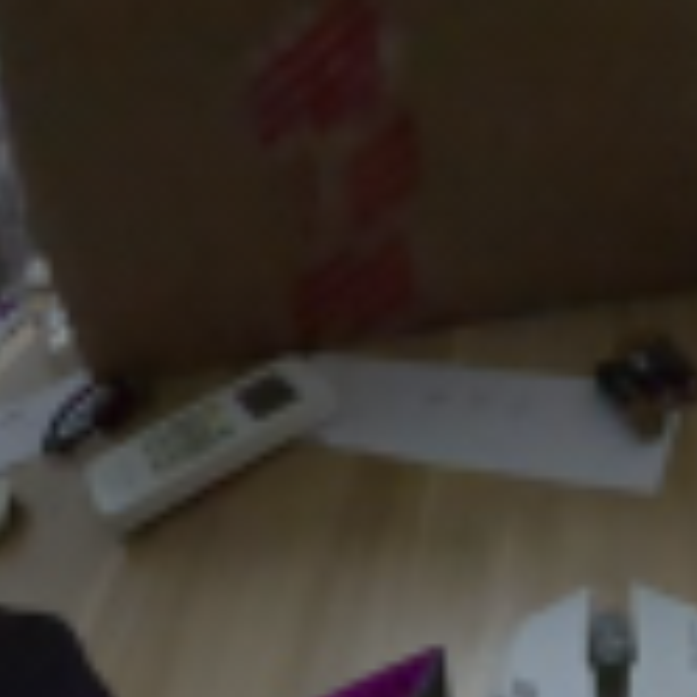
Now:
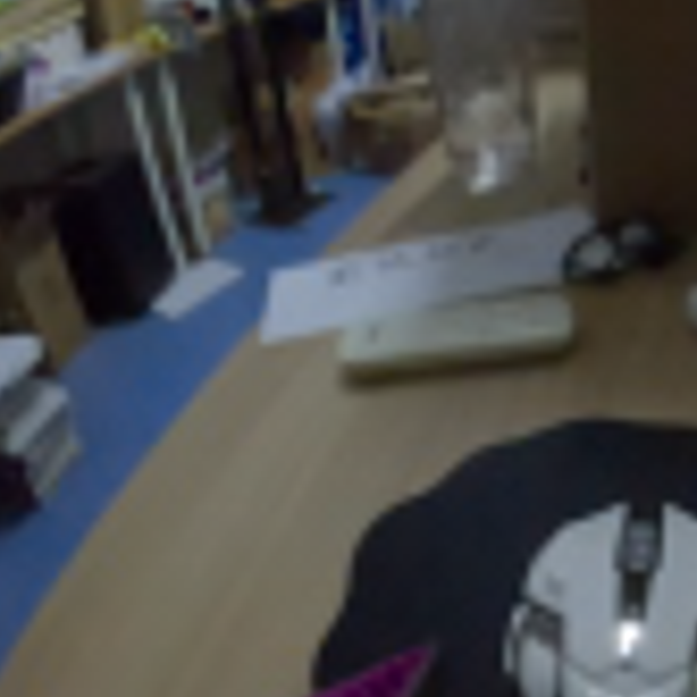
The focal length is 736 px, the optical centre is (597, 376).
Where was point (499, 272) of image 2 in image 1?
[7, 447]
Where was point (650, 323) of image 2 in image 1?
[78, 493]
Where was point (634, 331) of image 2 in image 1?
[61, 505]
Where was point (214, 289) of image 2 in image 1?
hidden
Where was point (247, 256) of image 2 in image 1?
hidden
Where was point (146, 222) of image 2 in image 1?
out of view
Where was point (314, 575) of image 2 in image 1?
out of view
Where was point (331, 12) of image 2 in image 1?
hidden
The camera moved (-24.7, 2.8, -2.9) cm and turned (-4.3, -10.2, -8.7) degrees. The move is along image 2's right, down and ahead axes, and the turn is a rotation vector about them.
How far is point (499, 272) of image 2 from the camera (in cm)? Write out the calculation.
In image 1: (7, 447)
Lens distortion: too large to triangulate
Estimated depth ≈ 43.9 cm
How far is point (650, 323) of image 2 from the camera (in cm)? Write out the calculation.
In image 1: (78, 493)
Lens distortion: too large to triangulate
Estimated depth ≈ 38.8 cm
